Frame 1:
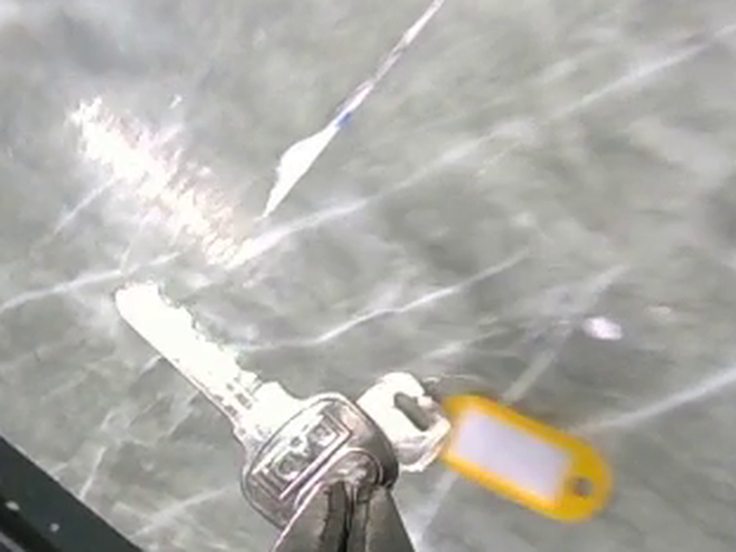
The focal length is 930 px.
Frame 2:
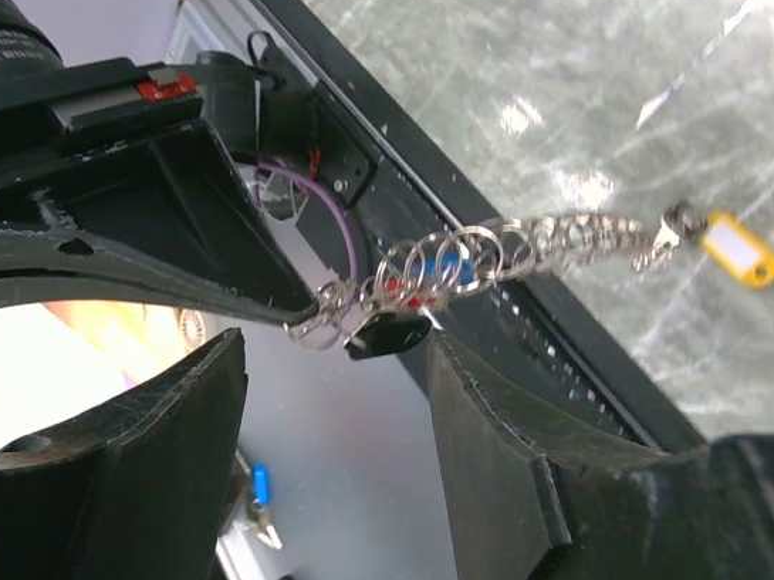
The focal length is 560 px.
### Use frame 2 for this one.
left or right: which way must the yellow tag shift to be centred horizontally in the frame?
Left.

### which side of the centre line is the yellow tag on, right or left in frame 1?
Right.

